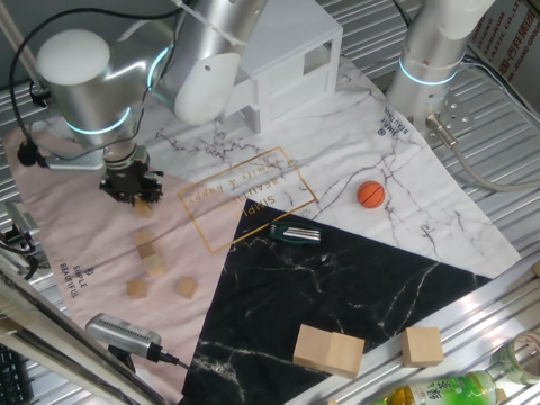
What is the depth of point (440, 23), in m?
0.939
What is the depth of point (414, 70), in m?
1.068
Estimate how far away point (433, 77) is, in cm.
106.4
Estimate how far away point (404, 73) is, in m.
1.100
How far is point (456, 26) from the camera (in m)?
0.942
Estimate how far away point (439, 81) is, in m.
1.078
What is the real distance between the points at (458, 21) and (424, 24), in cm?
6.8
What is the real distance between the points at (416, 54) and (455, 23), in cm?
11.6
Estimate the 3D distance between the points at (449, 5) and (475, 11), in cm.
6.6
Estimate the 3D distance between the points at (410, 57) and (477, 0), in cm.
18.6
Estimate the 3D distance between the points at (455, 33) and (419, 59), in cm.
9.5
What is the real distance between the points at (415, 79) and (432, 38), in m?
0.115
